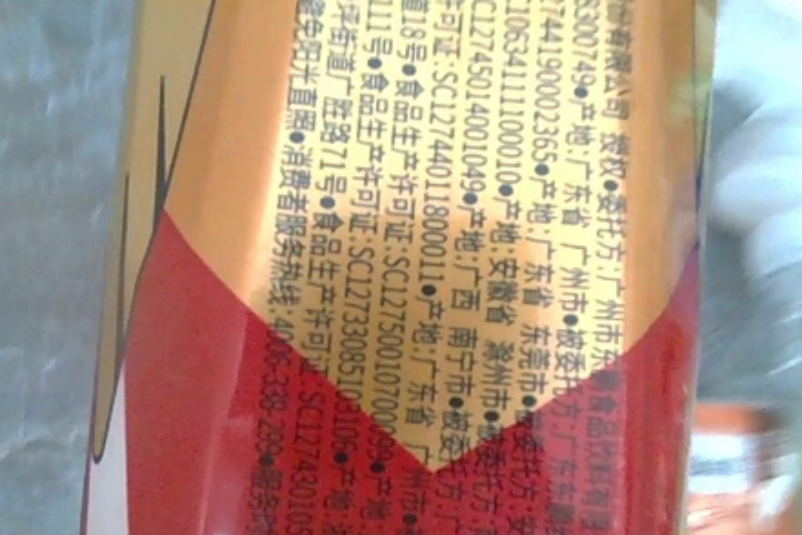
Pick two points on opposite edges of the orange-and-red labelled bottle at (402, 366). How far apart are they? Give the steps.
Actual size ≈ 5.4 cm
Opposite edges: (99, 349), (691, 383)
Size in pixels = √((691 - 99)² + (383 - 349)²) = 593 px
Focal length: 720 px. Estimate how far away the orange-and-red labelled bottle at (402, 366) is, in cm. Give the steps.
Distance from the camera = focal length × actual size / size in pixels = 720 × 5.4 / 593 = 6.6 cm
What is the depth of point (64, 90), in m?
0.247
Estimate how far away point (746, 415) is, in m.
0.172
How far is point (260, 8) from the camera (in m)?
0.065
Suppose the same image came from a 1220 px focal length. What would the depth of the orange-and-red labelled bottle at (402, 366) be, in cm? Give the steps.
Distance from the camera = focal length × actual size / size in pixels = 1220 × 5.4 / 593 = 11.1 cm
